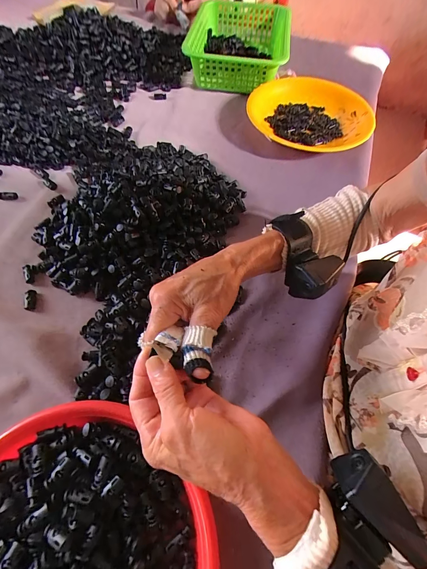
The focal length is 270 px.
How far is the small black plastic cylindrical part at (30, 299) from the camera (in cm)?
36.7
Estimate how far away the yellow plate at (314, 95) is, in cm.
56.4
